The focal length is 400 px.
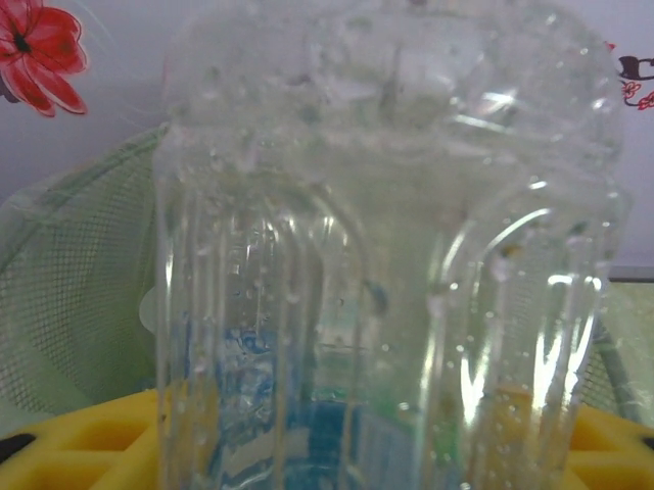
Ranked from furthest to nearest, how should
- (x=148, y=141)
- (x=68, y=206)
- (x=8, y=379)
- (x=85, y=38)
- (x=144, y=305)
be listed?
(x=85, y=38), (x=144, y=305), (x=148, y=141), (x=68, y=206), (x=8, y=379)

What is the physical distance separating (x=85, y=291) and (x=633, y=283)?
73.3 cm

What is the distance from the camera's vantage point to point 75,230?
0.554 feet

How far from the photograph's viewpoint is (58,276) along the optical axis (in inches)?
6.58

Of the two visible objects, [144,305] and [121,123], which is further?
[121,123]

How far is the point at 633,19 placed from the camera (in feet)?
0.985

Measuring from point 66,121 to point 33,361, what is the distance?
0.784 ft

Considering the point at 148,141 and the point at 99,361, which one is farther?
the point at 99,361

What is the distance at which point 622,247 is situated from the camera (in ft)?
1.977

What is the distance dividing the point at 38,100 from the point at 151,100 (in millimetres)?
82

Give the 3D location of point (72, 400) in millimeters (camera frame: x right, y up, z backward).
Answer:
(-109, -67, -170)

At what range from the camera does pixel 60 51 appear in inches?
10.74

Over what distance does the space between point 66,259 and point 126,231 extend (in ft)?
0.106

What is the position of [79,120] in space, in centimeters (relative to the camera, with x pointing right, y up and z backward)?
(-19.9, 9.9, -31.9)

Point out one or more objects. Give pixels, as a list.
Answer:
- clear bottle (388,255)

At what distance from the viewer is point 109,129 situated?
0.329 m

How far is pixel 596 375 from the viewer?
18.0 cm

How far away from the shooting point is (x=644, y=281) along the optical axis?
635 millimetres
